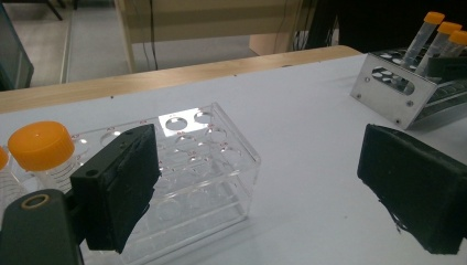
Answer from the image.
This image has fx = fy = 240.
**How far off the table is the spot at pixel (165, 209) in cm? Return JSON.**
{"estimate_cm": 4.0}

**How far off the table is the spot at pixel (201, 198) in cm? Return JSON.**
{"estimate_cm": 3.6}

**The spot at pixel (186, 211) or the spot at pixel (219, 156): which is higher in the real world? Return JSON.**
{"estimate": "spot at pixel (219, 156)"}

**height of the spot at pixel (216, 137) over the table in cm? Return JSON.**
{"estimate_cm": 7.0}

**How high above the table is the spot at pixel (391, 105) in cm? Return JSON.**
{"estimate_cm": 2.3}

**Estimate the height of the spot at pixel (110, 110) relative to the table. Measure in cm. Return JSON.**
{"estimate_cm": 0.0}

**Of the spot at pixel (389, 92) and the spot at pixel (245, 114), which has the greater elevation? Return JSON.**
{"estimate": "spot at pixel (389, 92)"}

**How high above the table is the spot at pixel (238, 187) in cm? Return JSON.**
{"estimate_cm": 3.8}

